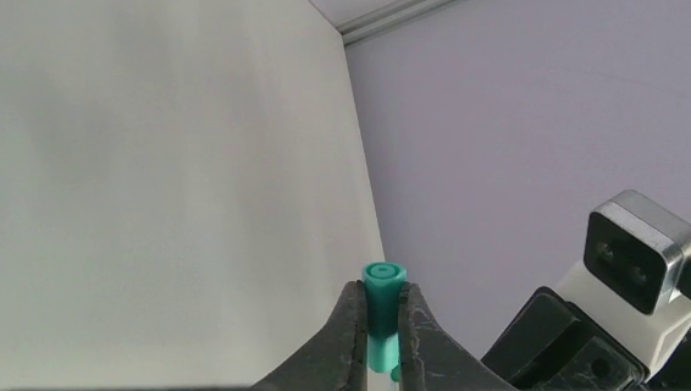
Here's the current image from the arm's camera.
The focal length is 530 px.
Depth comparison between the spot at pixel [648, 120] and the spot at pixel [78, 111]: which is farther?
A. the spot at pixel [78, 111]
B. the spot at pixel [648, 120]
B.
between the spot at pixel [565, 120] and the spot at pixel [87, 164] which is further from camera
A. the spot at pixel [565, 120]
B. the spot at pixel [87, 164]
A.
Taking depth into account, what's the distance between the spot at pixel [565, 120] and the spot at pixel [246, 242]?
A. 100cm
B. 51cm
B.
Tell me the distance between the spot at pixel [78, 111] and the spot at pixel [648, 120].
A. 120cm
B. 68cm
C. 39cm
B.
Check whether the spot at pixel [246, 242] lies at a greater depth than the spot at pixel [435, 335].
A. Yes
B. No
A.
